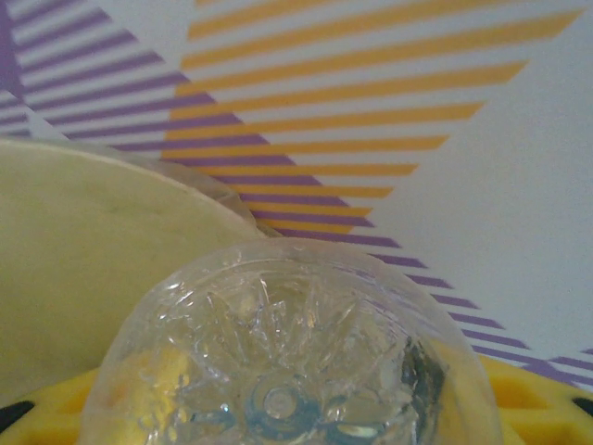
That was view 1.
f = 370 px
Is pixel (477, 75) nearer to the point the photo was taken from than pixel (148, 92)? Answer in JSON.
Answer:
{"value": true}
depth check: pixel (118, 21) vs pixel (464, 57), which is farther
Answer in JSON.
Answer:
{"value": "pixel (118, 21)"}
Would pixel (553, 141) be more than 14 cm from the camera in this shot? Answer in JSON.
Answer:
{"value": false}
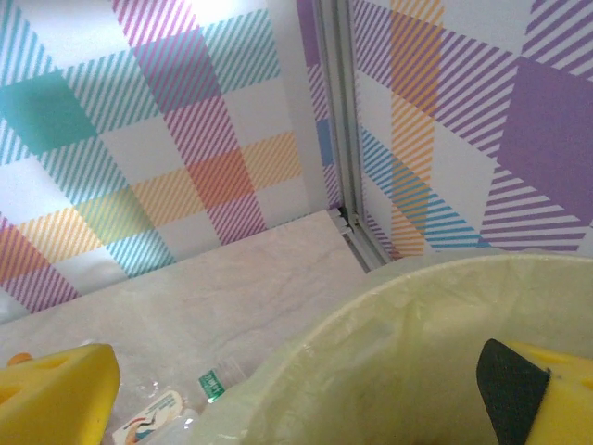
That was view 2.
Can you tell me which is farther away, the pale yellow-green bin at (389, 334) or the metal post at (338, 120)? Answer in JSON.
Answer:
{"value": "metal post"}
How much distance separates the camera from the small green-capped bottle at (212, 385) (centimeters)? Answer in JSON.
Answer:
{"value_cm": 42.1}
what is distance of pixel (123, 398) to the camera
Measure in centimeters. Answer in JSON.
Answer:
{"value_cm": 46.7}
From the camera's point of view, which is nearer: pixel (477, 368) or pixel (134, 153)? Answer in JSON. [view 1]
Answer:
{"value": "pixel (477, 368)"}
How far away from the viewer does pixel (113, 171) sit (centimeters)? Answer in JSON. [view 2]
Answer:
{"value_cm": 52.4}
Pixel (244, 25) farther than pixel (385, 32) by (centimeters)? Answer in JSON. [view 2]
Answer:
{"value_cm": 6.6}
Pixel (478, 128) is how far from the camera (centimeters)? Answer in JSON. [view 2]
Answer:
{"value_cm": 30.9}
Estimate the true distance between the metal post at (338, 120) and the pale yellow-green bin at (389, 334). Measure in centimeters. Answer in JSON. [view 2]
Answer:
{"value_cm": 42.5}
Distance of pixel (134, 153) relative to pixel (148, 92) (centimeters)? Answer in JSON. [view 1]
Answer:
{"value_cm": 3.9}
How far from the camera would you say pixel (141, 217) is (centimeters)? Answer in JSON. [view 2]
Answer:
{"value_cm": 58.5}
